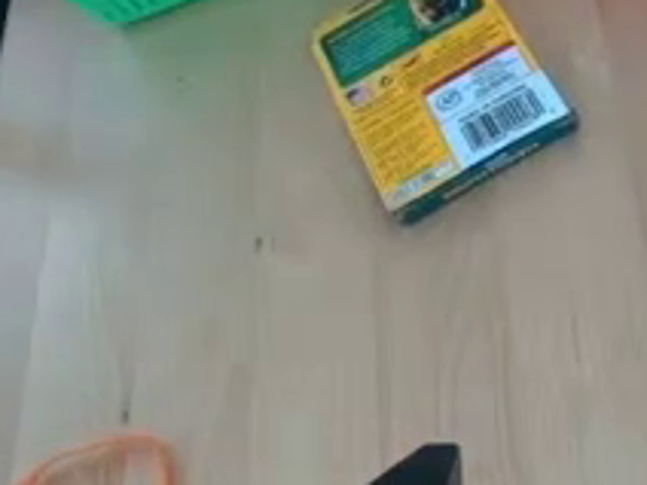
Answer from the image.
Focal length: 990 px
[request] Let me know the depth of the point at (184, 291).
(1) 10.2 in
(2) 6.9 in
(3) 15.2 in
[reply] (3) 15.2 in
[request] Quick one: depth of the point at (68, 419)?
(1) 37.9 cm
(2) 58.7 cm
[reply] (1) 37.9 cm
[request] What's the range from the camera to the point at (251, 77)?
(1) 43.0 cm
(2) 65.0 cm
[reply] (1) 43.0 cm
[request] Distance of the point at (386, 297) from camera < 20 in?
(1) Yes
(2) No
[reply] (1) Yes
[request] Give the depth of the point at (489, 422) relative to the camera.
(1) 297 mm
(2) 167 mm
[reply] (1) 297 mm
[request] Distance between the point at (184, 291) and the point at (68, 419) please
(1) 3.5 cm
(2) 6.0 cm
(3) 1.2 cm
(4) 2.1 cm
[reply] (2) 6.0 cm
